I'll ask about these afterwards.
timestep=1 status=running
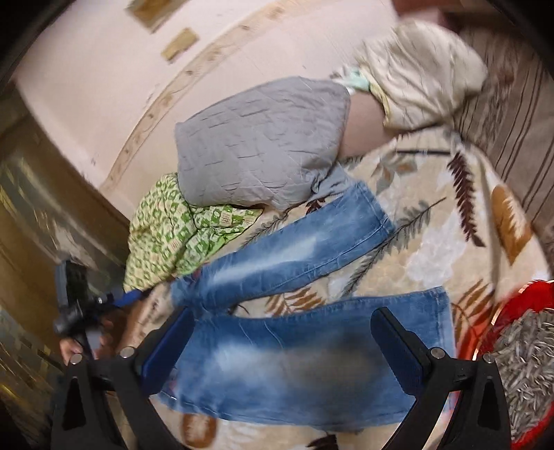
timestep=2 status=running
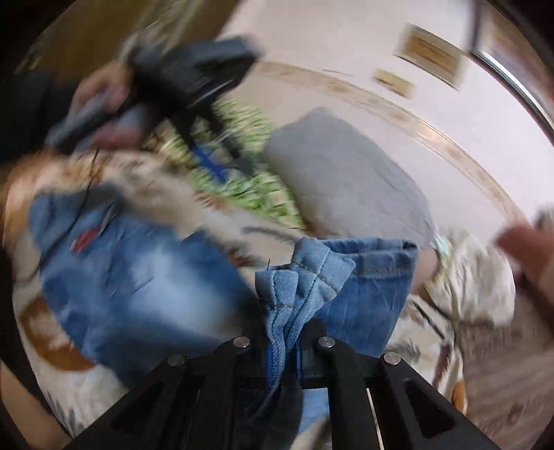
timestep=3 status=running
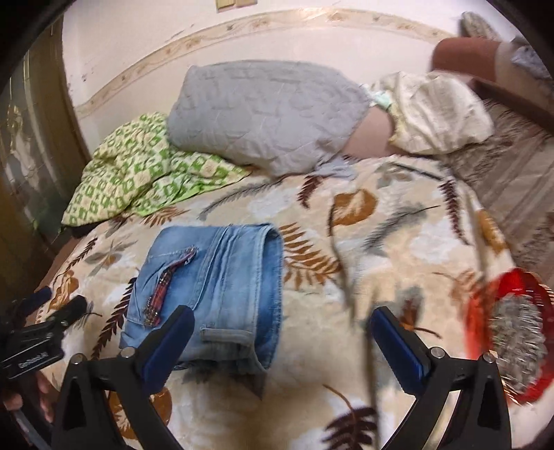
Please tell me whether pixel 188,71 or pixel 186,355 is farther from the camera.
Pixel 188,71 is further.
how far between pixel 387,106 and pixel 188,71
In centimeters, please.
That's roughly 71.7 centimetres.
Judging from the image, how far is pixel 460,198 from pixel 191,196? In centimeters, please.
Around 68.6 centimetres.
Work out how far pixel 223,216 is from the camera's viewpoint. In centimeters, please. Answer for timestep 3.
Close to 43.7 centimetres.
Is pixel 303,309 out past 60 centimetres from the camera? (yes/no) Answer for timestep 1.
No.
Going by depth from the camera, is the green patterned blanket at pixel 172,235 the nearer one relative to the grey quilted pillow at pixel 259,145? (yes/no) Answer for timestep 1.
No.
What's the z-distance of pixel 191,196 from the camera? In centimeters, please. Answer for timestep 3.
That's 52.8 centimetres.
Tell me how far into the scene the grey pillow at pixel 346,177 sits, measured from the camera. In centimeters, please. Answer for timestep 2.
Depth: 54.8 centimetres.
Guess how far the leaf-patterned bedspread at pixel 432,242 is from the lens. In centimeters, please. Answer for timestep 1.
27.1 centimetres.
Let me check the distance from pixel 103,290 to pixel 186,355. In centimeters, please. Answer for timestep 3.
My estimate is 29.3 centimetres.
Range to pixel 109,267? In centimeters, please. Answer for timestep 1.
Approximately 99.7 centimetres.
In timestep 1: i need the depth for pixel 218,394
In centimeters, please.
28.6 centimetres.
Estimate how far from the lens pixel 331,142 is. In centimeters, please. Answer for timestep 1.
47.6 centimetres.
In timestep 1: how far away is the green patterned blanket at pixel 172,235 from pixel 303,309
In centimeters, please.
Roughly 51.6 centimetres in a straight line.
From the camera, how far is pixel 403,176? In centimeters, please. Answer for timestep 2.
Close to 54.8 centimetres.
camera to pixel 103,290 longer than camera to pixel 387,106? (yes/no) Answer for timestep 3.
No.
